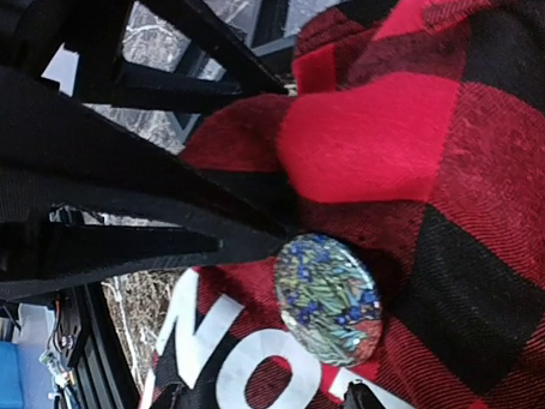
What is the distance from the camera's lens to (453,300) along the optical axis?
0.090 meters

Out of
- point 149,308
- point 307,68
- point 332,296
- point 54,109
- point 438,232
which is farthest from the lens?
point 149,308

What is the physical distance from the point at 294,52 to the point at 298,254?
8.9 cm

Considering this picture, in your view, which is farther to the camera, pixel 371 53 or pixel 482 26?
pixel 371 53

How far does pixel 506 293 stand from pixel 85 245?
4.18 inches

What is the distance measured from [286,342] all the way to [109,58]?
11.3cm

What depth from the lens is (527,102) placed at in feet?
0.252

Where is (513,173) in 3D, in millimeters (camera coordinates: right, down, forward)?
(52, -6, 78)

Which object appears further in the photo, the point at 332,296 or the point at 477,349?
the point at 332,296

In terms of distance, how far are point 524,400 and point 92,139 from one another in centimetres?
10.5

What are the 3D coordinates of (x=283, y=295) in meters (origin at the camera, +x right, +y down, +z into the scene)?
(0.004, 0.030, 0.131)

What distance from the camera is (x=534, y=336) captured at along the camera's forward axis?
0.245ft

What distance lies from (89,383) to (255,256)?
0.292m

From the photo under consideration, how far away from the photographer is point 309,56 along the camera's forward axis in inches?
6.15

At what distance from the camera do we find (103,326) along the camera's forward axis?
0.318m

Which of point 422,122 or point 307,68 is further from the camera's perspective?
point 307,68

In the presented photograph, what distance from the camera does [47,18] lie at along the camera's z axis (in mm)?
85

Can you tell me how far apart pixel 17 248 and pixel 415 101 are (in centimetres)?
10.3

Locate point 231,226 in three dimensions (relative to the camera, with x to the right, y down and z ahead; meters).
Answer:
(-0.010, 0.005, 0.101)

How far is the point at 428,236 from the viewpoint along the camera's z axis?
3.69 inches

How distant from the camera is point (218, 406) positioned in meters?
0.127

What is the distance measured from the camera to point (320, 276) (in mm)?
117

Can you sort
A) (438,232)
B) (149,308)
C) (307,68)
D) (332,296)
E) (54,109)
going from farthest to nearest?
(149,308) > (307,68) > (332,296) > (438,232) > (54,109)
